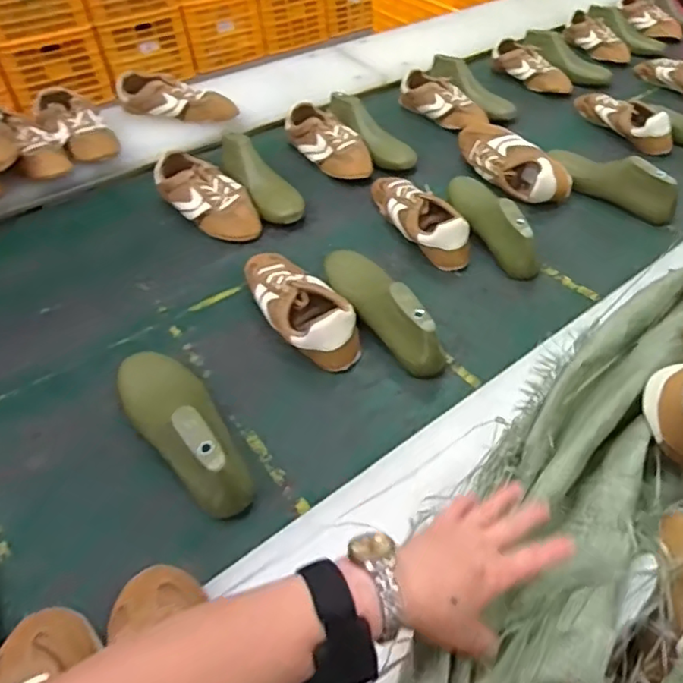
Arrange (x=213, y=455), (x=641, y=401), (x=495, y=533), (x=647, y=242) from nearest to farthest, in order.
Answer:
(x=495, y=533) < (x=641, y=401) < (x=213, y=455) < (x=647, y=242)

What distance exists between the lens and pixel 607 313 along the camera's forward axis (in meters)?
0.780

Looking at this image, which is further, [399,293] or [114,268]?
[114,268]

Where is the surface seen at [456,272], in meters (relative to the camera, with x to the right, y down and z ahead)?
(0.195, -0.119, 0.995)

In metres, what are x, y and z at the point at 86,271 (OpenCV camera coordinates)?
(-0.391, -0.122, 1.041)

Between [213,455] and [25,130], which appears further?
[25,130]

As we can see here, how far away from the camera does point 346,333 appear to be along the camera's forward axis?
0.871m

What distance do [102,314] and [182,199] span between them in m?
0.261

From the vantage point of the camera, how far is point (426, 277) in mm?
995

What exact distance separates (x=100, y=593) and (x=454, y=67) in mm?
1240

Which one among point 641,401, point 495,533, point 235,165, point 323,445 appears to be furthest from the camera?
point 235,165

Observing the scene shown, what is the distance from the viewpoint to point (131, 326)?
982mm

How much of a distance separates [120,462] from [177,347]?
0.198 metres

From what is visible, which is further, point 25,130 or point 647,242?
point 25,130

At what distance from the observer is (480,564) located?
45.7 cm

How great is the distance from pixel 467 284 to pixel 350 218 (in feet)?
0.886

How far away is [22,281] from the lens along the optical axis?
1.036 metres

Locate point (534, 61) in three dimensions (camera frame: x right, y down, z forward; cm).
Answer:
(49.2, -71.8, 141.5)

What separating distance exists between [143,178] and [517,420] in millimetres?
894

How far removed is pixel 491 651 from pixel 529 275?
2.040ft

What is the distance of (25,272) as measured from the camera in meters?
1.043

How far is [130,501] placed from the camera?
29.56 inches

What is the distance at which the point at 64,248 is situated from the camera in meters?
1.073
